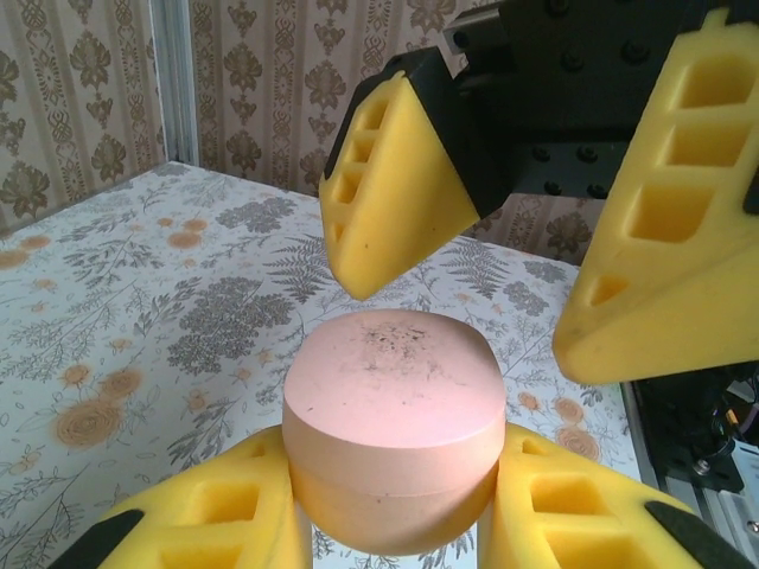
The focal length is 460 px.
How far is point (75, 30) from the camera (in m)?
0.587
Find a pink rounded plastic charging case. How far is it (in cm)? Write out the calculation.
Location: (394, 414)
Opposite edges: (282, 428), (502, 436)
Apparent size = sqrt((502 - 282)^2 + (436 - 428)^2) = 220 px
Real size: about 3.5 cm
Depth = focal length * real size / apparent size = 460 * 3.5 / 220 = 7.3 cm
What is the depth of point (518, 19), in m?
0.121
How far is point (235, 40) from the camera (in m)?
0.716
